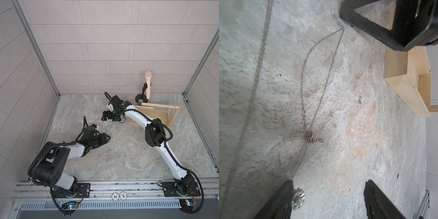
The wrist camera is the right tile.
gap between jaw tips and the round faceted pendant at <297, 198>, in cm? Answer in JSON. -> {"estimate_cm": 3.1}
